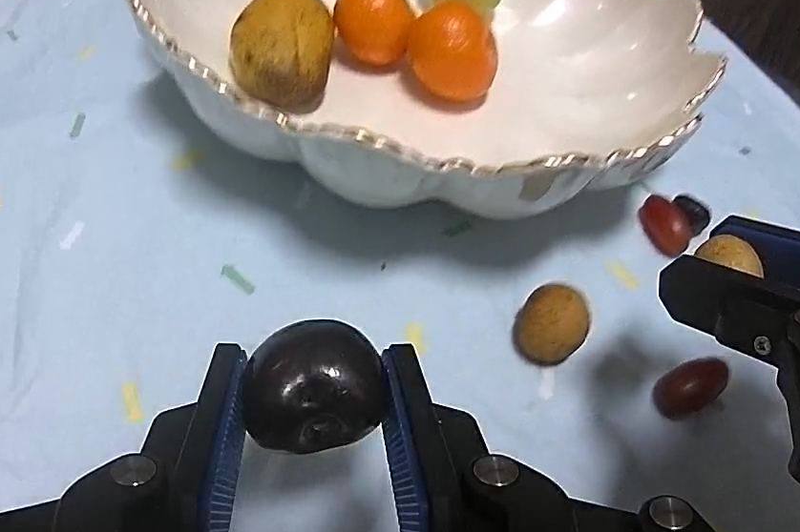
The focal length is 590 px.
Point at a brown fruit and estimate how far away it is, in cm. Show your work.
Location: (283, 45)
Endpoints: (230, 36), (331, 57)
Span in the image = sqrt((331 - 230)^2 + (57 - 36)^2) = 103 px
Real span: about 4.8 cm
Distance from the camera = focal length * real span / span in the image = 590 * 4.8 / 103 = 27.5 cm
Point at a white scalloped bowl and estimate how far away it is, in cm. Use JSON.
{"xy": [598, 42], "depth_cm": 29.8}
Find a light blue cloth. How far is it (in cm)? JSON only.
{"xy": [34, 214], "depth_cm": 22.8}
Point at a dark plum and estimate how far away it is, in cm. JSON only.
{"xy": [316, 395], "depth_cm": 10.2}
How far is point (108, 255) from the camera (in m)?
0.216
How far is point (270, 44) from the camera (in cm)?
25.3
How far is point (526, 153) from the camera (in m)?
0.251
